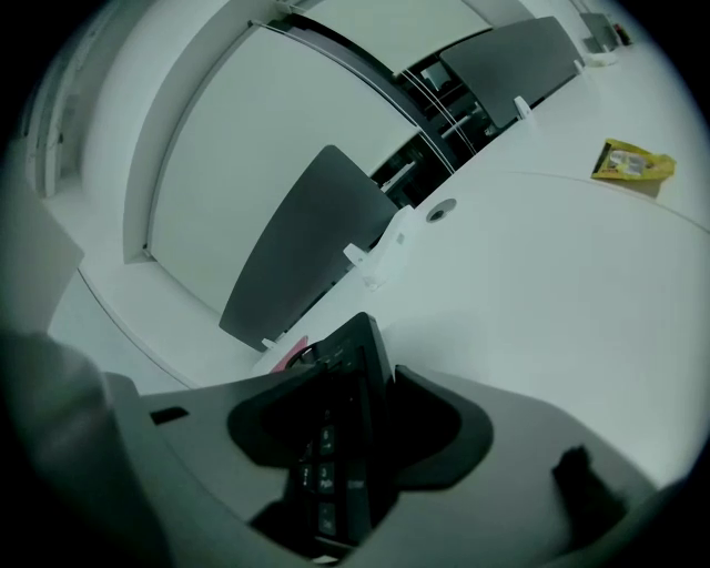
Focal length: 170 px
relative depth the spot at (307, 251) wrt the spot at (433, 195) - 77 mm
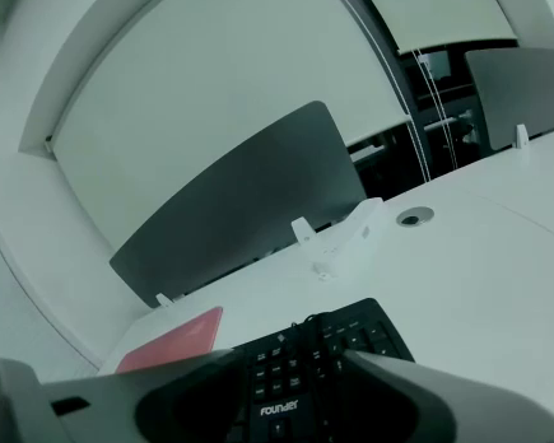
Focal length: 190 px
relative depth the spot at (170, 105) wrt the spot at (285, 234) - 103 mm
